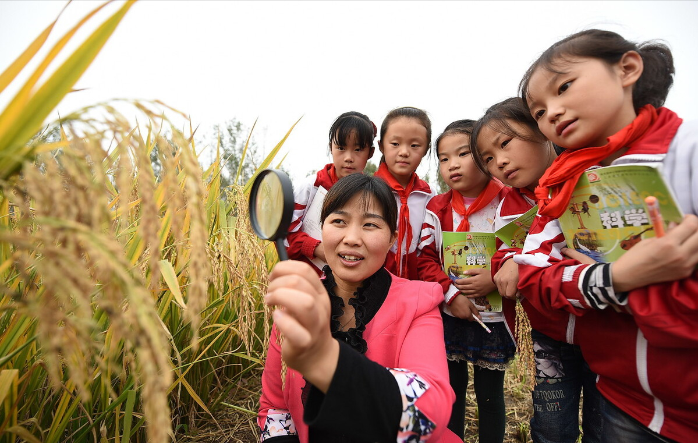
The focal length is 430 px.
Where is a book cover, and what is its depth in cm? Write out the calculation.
Location: (616, 209)
Endpoints: (565, 238), (665, 181)
Apparent span = sqrt((665 - 565)^2 + (238 - 181)^2) = 115 px
Real span: about 21.5 cm
Distance = focal length * real span / apparent span = 430 * 21.5 / 115 = 80.4 cm
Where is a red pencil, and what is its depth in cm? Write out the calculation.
Location: (655, 215)
Endpoints: (649, 195), (660, 236)
Apparent span = sqrt((660 - 649)^2 + (236 - 195)^2) = 42 px
Real span: about 6.7 cm
Distance = focal length * real span / apparent span = 430 * 6.7 / 42 = 68.6 cm
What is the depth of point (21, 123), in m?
0.51
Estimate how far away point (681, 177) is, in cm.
77.3
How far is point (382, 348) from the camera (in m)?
0.96
